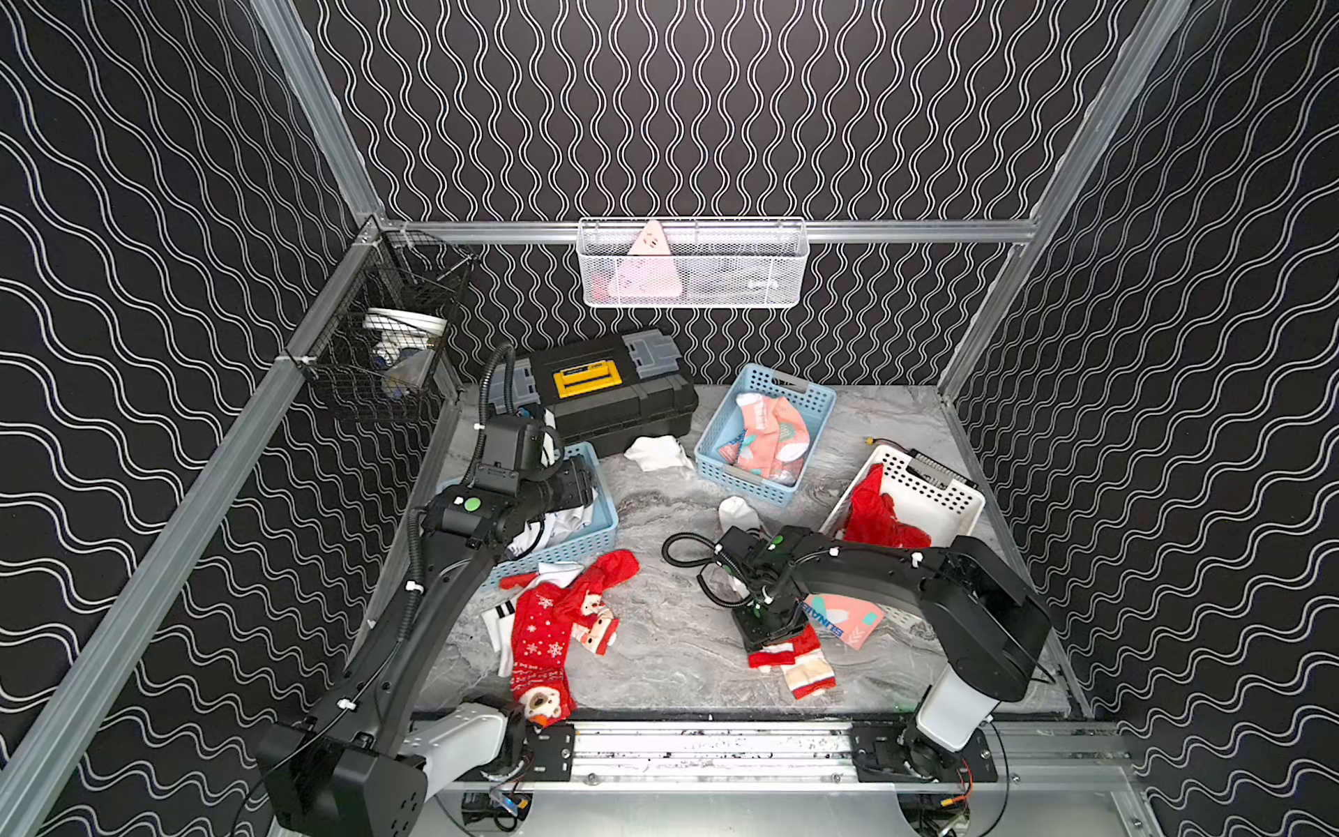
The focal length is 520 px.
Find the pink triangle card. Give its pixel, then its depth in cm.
(648, 270), 88.2 cm
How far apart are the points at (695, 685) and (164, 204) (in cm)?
89.7
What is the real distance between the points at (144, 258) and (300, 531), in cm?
39.4
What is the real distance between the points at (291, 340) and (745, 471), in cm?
75.3
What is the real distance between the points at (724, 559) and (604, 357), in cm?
47.9
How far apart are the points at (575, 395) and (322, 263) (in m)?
0.444
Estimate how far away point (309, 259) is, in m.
0.784
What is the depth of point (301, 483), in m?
0.763
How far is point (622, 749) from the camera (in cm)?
77.4
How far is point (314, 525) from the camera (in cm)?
79.6
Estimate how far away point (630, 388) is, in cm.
98.8
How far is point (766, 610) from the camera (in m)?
0.735
